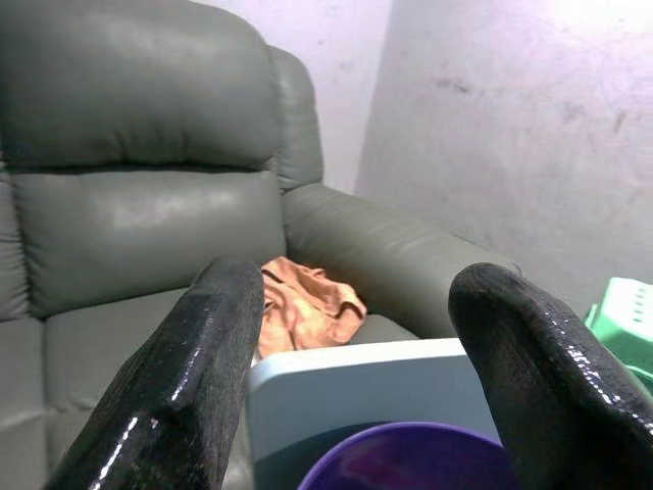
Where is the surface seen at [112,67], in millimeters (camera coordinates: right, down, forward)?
(-421, -341, 797)

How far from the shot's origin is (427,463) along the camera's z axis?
41.0 centimetres

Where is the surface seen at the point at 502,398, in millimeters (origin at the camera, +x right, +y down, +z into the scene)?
(33, 30, 80)

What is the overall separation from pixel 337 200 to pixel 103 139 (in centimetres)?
52.4

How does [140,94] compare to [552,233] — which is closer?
[140,94]

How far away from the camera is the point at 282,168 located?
3.471 feet

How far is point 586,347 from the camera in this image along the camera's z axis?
64 millimetres

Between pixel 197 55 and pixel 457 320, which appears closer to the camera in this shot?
pixel 457 320

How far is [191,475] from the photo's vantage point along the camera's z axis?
60 mm

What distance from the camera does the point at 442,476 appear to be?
16.31 inches

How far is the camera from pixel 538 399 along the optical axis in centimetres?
6.7

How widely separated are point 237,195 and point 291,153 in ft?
0.687

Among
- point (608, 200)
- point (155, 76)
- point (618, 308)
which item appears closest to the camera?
point (618, 308)

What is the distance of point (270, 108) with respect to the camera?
99.5cm

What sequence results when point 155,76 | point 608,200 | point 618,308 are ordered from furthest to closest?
point 608,200, point 155,76, point 618,308

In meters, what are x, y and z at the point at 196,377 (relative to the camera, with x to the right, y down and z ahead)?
(-0.019, 0.019, 0.060)

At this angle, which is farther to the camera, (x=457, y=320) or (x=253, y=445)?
(x=253, y=445)

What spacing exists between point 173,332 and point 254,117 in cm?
93.9

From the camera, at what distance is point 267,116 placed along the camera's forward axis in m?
0.986

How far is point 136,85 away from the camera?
807mm

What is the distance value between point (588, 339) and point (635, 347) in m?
0.733

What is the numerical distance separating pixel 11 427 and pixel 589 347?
26.53 inches

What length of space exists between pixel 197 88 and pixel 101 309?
482 millimetres
